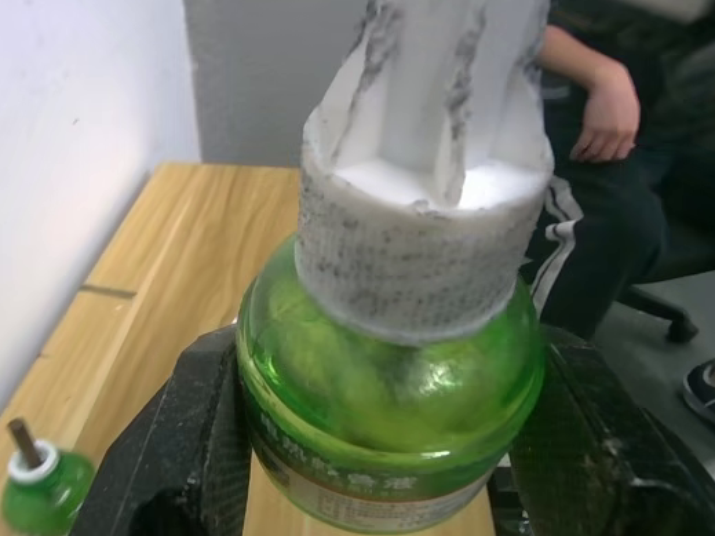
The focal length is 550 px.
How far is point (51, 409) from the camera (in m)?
0.329
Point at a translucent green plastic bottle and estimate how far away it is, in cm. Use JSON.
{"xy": [380, 436], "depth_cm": 6.2}
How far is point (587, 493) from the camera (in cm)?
6.3
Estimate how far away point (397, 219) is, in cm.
5.2
